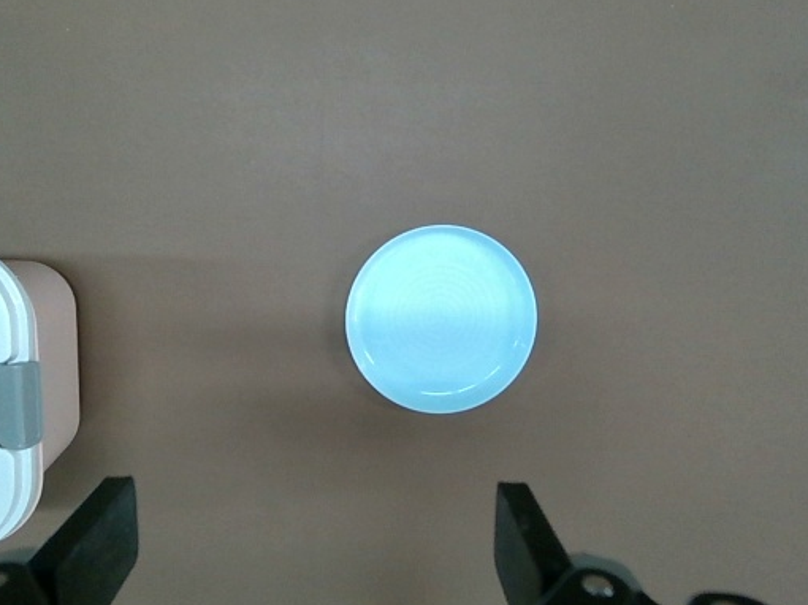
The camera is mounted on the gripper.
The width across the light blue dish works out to 18.5 cm.
